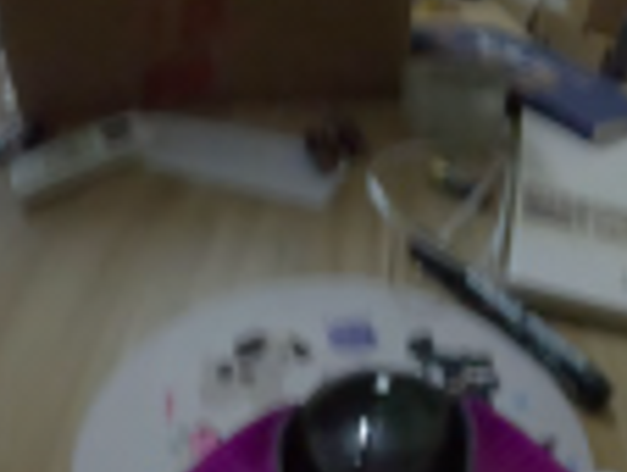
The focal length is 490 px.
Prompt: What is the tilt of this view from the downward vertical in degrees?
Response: 50

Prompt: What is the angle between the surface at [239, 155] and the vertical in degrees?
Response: 89

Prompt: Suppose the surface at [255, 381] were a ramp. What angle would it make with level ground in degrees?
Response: 1

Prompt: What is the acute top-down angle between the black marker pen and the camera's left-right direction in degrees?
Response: 57

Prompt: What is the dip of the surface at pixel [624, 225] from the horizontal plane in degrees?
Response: 1

